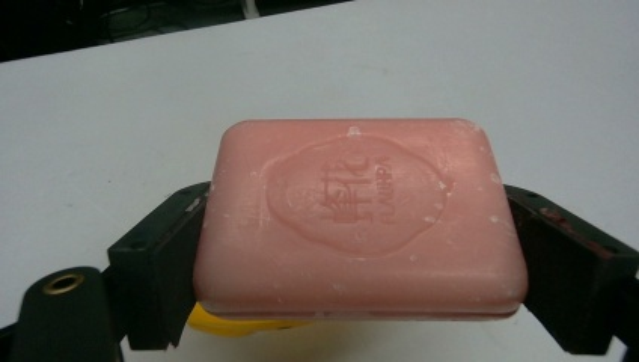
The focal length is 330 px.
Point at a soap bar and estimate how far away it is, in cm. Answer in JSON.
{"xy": [357, 219], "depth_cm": 7.5}
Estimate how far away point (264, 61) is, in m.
0.298
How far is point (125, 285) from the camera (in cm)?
6.3
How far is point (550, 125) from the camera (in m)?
0.258
